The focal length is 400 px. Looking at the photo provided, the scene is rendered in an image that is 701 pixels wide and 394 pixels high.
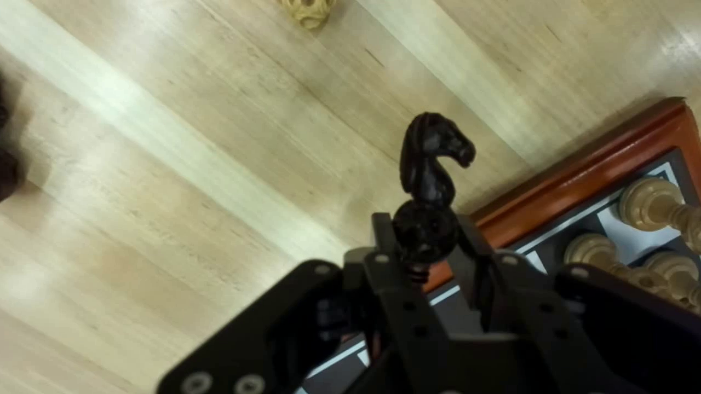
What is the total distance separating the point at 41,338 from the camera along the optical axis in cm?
24.0

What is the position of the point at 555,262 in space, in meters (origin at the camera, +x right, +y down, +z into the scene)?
(0.118, 0.038, 0.231)

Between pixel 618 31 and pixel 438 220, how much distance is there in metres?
0.163

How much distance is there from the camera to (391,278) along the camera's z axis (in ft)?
0.379

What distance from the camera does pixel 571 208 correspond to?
226 mm

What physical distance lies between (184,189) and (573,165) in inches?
8.56

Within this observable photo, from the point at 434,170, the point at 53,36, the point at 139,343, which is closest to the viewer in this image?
the point at 434,170

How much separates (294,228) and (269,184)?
30mm

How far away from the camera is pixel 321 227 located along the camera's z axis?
0.235m

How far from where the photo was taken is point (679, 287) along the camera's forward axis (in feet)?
0.730

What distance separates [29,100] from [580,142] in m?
0.298

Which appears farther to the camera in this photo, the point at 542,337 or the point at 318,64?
the point at 318,64

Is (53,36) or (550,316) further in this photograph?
(53,36)

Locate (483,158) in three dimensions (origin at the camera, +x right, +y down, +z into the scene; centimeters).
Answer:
(7.7, -2.2, 23.2)

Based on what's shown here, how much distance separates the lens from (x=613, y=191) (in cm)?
22.4

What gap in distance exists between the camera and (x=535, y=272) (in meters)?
0.121

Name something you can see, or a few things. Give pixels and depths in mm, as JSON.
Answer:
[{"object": "dark chess knight", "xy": [432, 154], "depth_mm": 161}, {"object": "chessboard", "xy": [580, 169], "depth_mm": 225}]

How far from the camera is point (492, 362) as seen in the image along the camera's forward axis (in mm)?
87
